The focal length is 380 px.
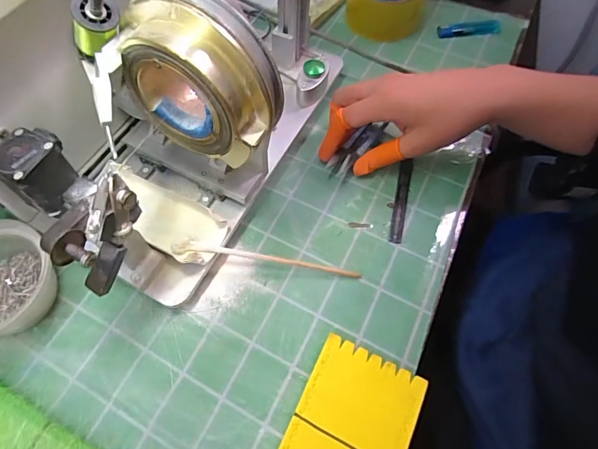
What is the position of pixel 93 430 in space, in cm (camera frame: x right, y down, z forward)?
(-15.8, 15.7, 28.5)

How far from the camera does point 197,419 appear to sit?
294 mm

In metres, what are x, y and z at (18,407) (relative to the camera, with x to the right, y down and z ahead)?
(-0.215, 0.139, 0.279)

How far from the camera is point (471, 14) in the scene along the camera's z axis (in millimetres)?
541

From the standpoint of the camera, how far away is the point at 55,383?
11.78 inches

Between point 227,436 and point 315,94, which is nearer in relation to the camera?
point 227,436

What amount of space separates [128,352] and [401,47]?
478 mm

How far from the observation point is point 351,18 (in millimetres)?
519

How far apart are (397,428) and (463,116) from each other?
0.851 ft

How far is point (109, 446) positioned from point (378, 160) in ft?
1.101

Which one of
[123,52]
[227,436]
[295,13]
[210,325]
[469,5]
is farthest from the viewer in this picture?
[469,5]

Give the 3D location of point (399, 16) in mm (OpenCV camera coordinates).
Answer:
(126, -265, 494)

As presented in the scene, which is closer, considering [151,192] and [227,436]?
[227,436]

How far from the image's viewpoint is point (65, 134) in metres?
0.354

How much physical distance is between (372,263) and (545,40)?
51.1cm

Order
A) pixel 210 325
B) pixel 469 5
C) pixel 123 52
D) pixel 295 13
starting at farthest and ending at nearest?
1. pixel 469 5
2. pixel 295 13
3. pixel 210 325
4. pixel 123 52

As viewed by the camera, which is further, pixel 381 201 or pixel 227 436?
pixel 381 201

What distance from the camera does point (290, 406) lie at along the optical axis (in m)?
0.302

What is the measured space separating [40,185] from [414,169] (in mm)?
349

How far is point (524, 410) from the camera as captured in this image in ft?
1.142

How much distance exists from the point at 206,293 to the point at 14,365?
16.7 cm

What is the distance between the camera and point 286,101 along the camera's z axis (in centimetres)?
42.9

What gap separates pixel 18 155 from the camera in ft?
0.889
